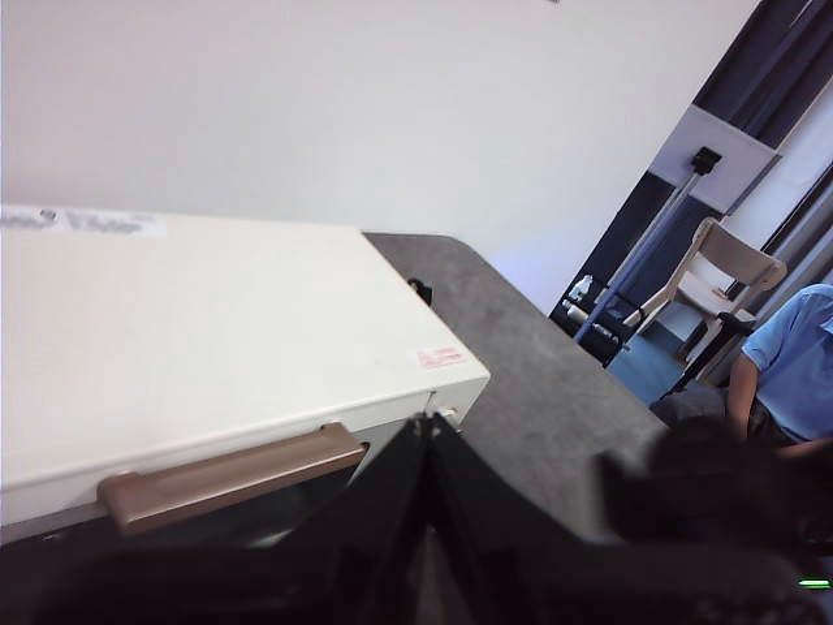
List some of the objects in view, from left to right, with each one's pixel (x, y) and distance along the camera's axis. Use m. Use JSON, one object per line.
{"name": "small black object", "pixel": [422, 289], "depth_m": 0.895}
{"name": "small black object", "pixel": [703, 162], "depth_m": 1.668}

